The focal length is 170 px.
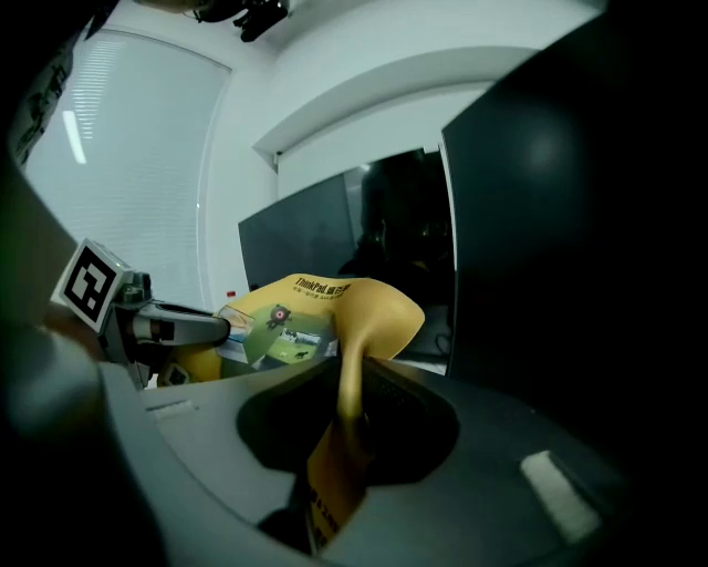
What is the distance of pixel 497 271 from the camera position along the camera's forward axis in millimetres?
110

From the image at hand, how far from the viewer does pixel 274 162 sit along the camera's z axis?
0.82 m

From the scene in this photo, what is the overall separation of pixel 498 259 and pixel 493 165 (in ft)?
0.25

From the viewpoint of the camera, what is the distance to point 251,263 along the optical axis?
0.49 meters

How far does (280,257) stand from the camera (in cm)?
40.7

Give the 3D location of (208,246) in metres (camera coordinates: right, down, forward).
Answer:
(-0.637, -0.140, 0.592)

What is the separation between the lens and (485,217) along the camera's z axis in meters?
0.12

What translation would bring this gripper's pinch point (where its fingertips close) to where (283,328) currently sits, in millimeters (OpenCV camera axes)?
(-68, 1, 61)

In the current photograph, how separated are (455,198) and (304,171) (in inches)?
32.31

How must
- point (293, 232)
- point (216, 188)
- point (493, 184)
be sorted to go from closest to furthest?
1. point (493, 184)
2. point (293, 232)
3. point (216, 188)

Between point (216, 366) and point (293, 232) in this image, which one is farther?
point (293, 232)

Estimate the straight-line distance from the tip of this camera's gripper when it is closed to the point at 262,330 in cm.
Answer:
10.8

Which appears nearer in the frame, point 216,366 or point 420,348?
point 216,366

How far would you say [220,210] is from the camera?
0.63 m

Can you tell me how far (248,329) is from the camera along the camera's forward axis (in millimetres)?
162

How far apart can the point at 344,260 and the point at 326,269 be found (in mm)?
48

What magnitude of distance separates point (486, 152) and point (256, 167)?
1.06 meters

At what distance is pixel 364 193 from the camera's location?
0.27 m

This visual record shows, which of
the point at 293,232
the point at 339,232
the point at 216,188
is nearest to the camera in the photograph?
the point at 339,232

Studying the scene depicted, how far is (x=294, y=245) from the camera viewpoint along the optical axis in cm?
37.2

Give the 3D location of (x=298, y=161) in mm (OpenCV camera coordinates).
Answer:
(-290, -609, 744)

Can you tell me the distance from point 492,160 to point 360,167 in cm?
21.7

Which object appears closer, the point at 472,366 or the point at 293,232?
the point at 472,366

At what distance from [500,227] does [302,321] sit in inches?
8.02

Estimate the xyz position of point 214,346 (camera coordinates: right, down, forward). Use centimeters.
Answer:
(-15.8, 7.7, 14.9)

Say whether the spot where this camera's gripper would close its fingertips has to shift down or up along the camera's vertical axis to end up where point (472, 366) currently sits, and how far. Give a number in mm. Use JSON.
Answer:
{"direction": "down", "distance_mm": 33}

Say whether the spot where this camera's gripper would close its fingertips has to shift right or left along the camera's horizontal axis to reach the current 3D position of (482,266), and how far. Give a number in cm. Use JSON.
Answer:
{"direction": "right", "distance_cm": 11.8}
